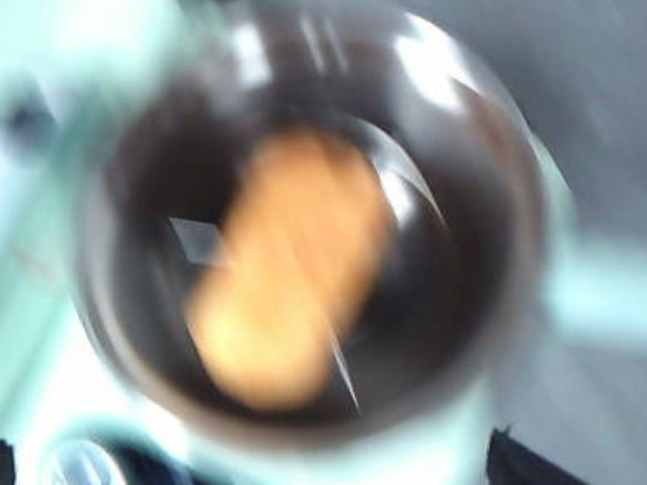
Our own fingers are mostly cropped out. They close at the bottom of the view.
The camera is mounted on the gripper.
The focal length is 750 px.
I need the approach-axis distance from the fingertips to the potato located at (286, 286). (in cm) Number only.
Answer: 12.3
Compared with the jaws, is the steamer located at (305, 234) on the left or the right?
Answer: right
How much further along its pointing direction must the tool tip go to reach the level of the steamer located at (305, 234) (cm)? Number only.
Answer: 13.0
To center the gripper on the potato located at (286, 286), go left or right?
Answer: right
